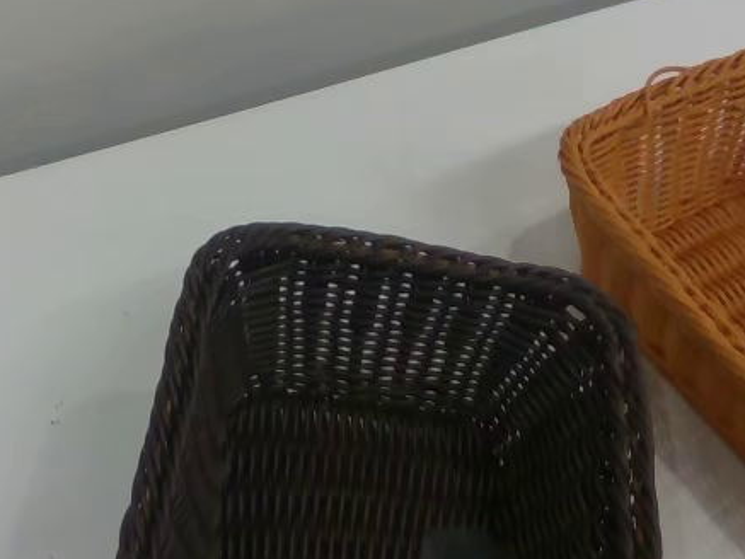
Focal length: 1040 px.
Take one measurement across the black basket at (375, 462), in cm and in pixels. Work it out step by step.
Real span ≈ 20.8 cm
Edges: (132, 495), (655, 495)
Span in the image = 655 - 132 = 523 px
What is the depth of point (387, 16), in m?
0.794
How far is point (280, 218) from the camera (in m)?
0.637
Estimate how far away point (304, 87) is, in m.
0.815
